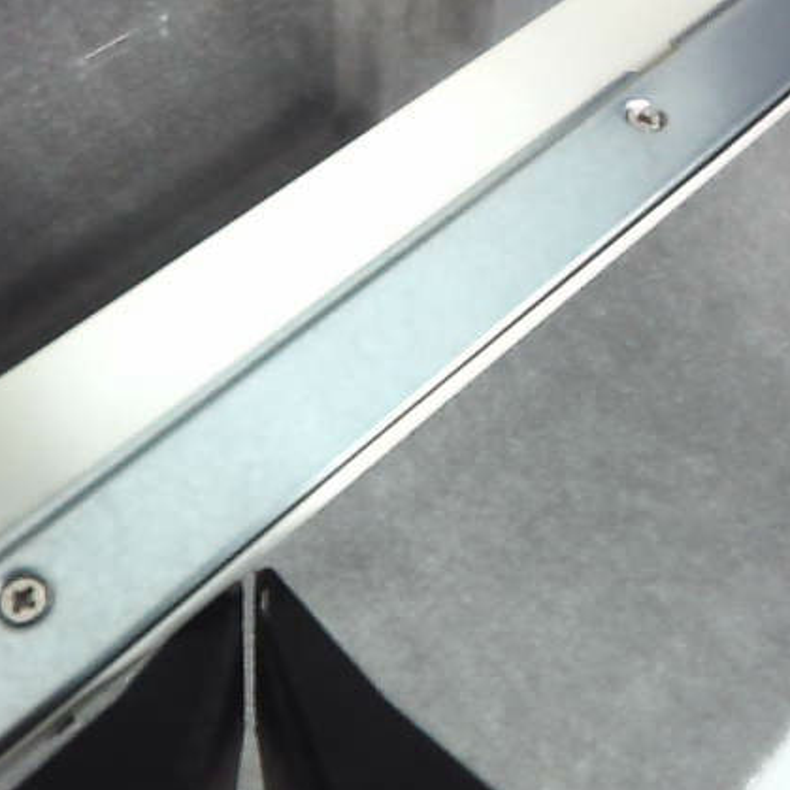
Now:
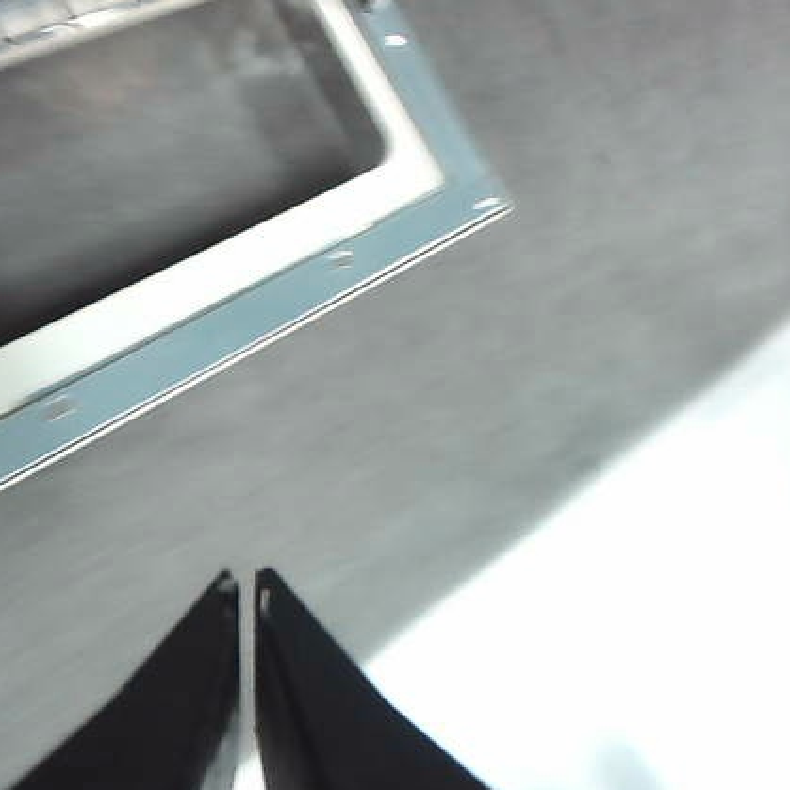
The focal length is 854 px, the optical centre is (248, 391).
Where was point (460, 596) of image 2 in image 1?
[784, 774]
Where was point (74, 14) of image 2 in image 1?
out of view
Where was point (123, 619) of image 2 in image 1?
out of view
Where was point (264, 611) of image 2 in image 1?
on the gripper
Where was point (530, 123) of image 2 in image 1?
out of view
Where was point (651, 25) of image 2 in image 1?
out of view
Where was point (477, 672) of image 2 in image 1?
out of view
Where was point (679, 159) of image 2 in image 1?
out of view
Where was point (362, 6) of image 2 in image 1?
out of view
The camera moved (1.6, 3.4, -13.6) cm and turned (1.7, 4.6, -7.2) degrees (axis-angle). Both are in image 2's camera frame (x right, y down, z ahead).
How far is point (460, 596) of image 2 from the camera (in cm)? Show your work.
Same point in image 1: (784, 774)
Lens distortion: small
With the camera's turn undone = (784, 774) rotated by (-1.7, -4.6, 7.2) degrees = (649, 846)
Parallax in y = 846 - 596 = 250 px
Pixels from centre = 846 - 391 = 455 px
Depth = (focal length * move down - pixels from centre * move ahead) / parallax = (854 * 3.4 - 455 * (-13.6)) / 250 = (2903.6 - (-6188)) / 250 = 9091.6 / 250 = 36.4 cm
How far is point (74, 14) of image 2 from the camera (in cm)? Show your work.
Same point in image 1: out of view, so can't triangulate
Estimated depth ~ 30.8 cm
